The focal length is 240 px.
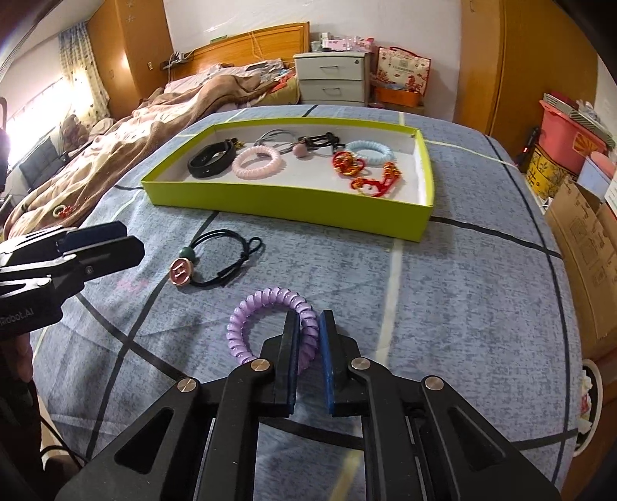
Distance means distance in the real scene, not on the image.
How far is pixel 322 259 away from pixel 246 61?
199.0 centimetres

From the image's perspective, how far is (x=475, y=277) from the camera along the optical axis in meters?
0.133

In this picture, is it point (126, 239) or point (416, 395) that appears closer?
point (416, 395)

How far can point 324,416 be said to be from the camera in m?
0.094

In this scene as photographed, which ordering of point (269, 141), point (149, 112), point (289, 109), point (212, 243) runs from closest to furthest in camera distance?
point (212, 243), point (269, 141), point (289, 109), point (149, 112)

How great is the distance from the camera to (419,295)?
13.3 cm

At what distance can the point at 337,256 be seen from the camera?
0.158m

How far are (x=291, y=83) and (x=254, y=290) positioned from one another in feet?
4.636

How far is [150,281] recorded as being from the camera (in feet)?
0.511

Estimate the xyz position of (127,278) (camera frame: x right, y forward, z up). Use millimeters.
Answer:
(-157, 161, -22)

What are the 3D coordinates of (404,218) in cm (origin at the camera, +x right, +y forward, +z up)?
(6.3, 14.7, 2.1)

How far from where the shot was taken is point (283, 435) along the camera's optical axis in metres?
0.089

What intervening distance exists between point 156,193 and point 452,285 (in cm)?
27.5

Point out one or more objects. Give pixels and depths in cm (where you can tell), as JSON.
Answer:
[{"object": "black band", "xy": [209, 158]}, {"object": "light blue spiral tie", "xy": [369, 151]}, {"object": "lime-green tray", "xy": [293, 200], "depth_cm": 16.5}, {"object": "pink spiral tie", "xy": [257, 161]}, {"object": "purple spiral hair tie", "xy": [246, 312]}, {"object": "black elastic hair tie", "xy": [227, 250]}]

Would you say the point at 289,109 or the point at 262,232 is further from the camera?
the point at 289,109

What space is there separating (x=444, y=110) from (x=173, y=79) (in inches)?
93.59

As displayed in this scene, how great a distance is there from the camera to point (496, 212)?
0.567 ft

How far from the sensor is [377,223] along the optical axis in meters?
0.157
